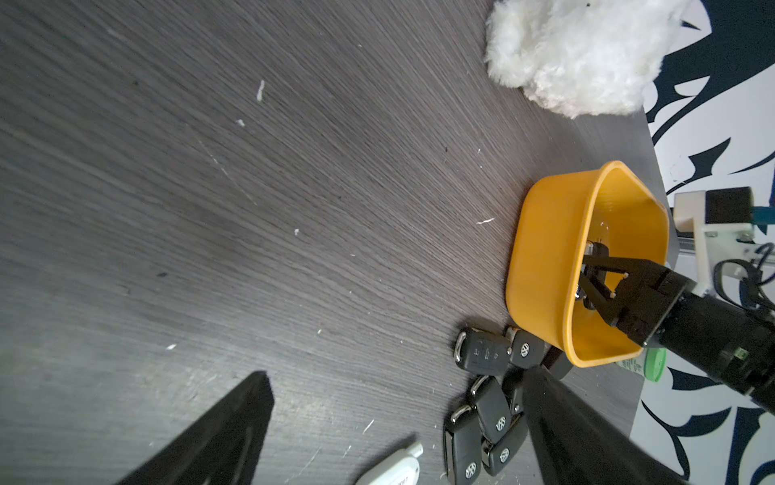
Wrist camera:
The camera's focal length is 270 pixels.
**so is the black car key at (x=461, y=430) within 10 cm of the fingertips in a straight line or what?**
No

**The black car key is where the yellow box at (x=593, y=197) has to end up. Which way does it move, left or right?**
Left

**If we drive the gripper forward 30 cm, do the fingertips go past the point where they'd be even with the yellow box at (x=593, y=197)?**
Yes

